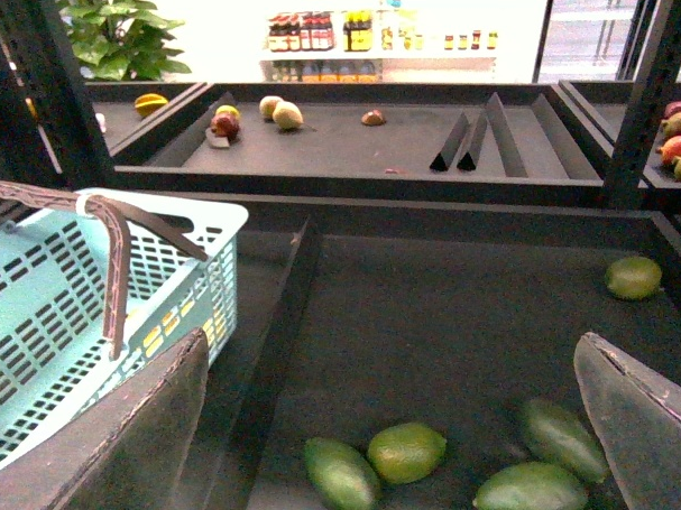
Input: So how far away from us is the lemon near (405, 453) in this picture?
1) 1065mm 2) 696mm 3) 297mm 4) 454mm
Output: 4)
Input: How far left or right should I steer the arm to line up with the lemon near (405, 453)?
1) right by 43mm 2) left by 43mm
Output: 1)
Input: For the hand to aim right at the lemon near (405, 453), up or down according to its camera?
1) down 2) up
Output: 1)
